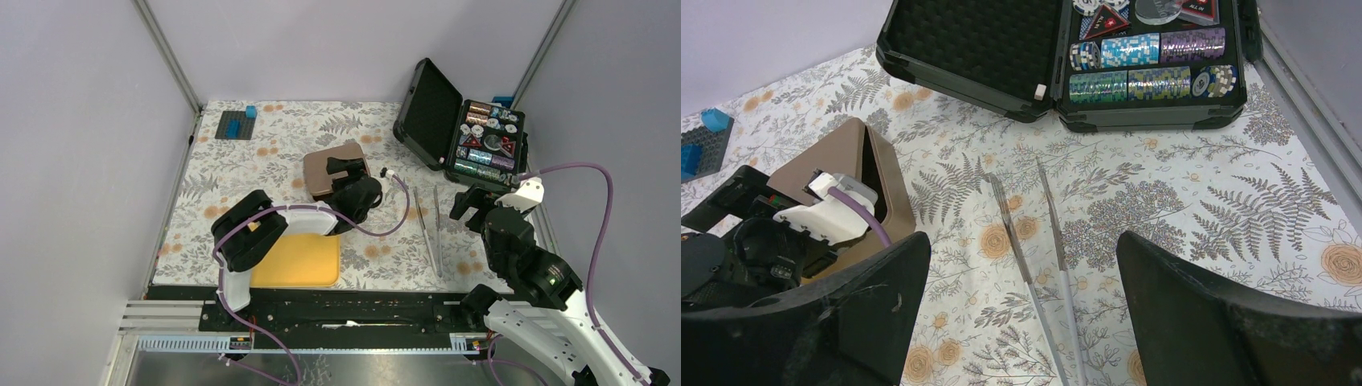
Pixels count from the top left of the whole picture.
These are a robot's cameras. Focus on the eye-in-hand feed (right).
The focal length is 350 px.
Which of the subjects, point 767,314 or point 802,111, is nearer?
point 767,314

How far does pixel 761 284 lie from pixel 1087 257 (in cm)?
30.9

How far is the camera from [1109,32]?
45.2 centimetres

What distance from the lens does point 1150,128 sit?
1.416 ft

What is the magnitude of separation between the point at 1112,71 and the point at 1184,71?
0.270 ft

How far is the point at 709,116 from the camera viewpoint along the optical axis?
26.54 inches

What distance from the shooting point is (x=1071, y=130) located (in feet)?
1.493

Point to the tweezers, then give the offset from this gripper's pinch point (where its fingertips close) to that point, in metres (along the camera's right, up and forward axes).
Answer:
[1067,291], offset (0.049, -0.089, 0.243)

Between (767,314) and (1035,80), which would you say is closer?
(767,314)

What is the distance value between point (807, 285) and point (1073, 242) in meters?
0.347

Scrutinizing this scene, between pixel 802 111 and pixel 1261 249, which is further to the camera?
pixel 802 111

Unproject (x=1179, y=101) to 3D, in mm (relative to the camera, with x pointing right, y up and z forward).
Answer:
(174, 108, 389)

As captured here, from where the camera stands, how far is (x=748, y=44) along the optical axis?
650 millimetres

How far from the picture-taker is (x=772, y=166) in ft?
2.048

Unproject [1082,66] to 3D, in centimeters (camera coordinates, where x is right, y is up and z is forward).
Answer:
(7.3, 16.5, 43.8)

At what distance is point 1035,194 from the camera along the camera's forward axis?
0.454 m

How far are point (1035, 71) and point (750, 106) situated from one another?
0.644 m

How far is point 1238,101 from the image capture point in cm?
37.1
